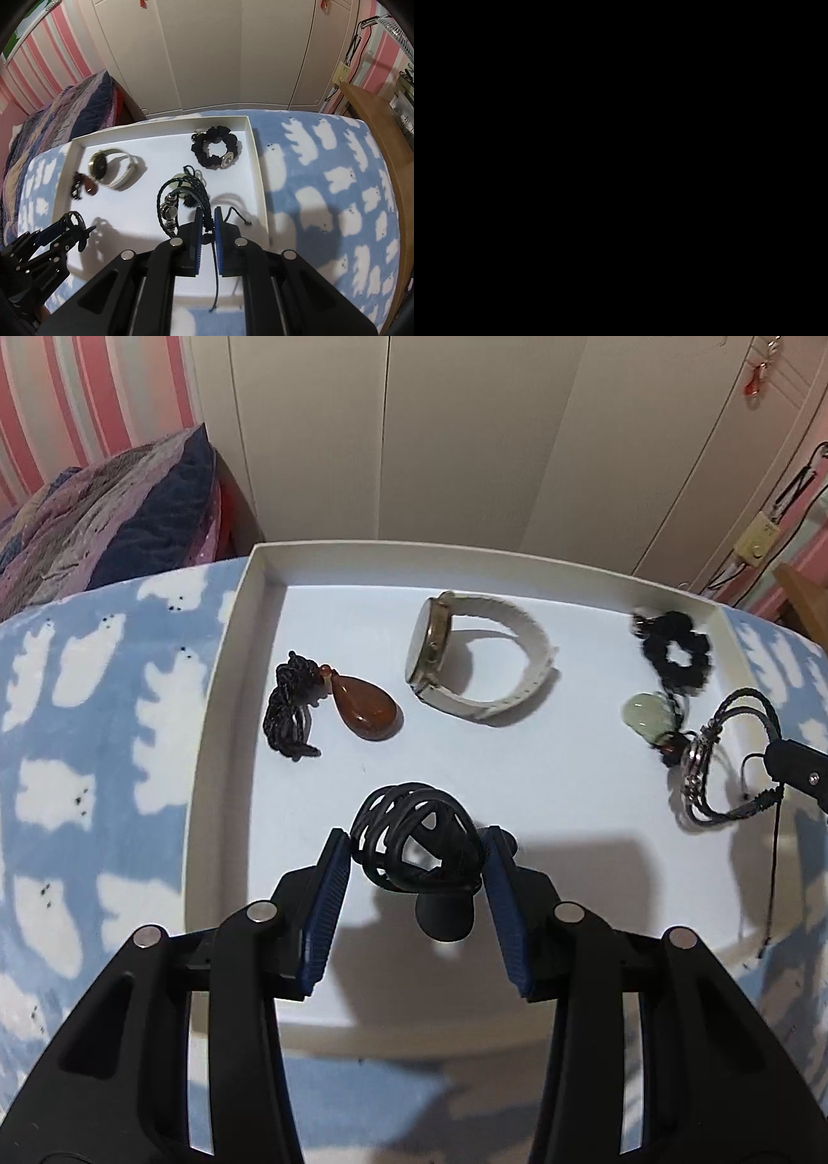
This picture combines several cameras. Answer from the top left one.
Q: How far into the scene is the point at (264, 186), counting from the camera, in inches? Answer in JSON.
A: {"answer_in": 8.0}
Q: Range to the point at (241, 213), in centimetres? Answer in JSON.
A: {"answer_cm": 19.0}
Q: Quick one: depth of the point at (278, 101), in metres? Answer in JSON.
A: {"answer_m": 1.006}
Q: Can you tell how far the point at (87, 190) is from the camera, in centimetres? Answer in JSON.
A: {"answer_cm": 20.6}
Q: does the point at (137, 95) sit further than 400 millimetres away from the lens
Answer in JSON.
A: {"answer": true}
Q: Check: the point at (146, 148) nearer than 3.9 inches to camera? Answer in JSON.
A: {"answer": false}
